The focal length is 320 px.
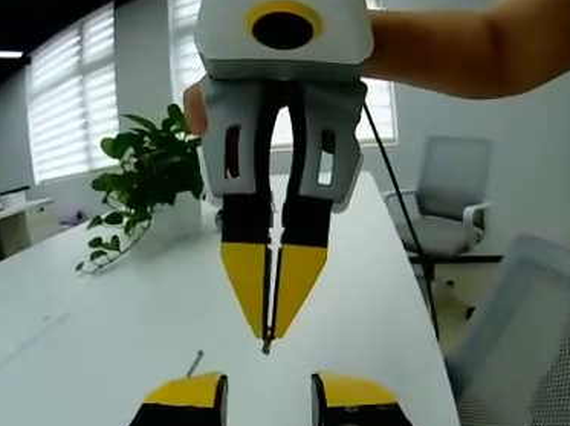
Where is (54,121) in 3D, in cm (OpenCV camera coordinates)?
(-269.1, -114.1, 298.7)

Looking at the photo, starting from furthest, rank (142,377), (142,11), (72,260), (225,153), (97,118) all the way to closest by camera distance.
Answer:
1. (97,118)
2. (142,11)
3. (72,260)
4. (142,377)
5. (225,153)

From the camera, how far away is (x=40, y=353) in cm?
33.0

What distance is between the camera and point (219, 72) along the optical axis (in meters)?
0.142

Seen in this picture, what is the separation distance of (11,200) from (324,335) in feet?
12.267

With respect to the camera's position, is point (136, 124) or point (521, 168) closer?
point (521, 168)

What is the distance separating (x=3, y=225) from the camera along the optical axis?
7.849 ft

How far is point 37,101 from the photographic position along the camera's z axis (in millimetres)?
2989

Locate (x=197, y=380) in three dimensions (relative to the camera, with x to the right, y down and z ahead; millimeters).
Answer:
(-29, 56, 94)

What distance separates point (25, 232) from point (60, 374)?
296.5 centimetres

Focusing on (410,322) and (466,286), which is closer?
(410,322)

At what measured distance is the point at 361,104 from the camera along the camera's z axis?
0.150 m

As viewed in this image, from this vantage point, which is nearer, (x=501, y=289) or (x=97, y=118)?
(x=501, y=289)

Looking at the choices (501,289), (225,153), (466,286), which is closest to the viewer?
(225,153)

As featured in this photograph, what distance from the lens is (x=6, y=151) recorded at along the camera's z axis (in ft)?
10.651

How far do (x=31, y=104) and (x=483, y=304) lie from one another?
4.670 meters

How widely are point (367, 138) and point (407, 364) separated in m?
2.095

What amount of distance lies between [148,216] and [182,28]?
2371 mm

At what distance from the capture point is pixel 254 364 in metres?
0.331

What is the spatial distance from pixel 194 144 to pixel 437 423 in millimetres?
744

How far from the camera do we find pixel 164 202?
0.734 metres

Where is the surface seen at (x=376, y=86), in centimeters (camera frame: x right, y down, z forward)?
(67.1, -92.3, 215.2)

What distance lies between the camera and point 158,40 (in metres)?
2.409
